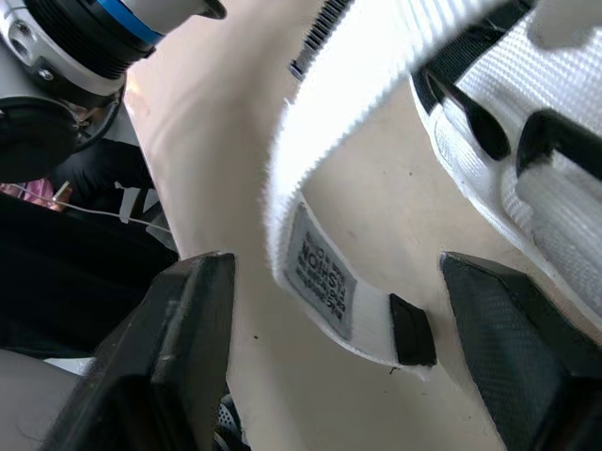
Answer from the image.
[request] Depth to the spot at [195, 287], please. Round it. Spell it out.
[reply] Seven centimetres
[request] What depth would a depth sensor at the camera report for the spot at [391, 278]? Round it. Spell it out.
[reply] Fifteen centimetres
[request] Of the spot at [90, 54] and the spot at [412, 295], which has the smaller depth?
[reply] The spot at [412, 295]
[request] Find the depth of the spot at [357, 191]. Round it. Spell it out.
[reply] Eighteen centimetres
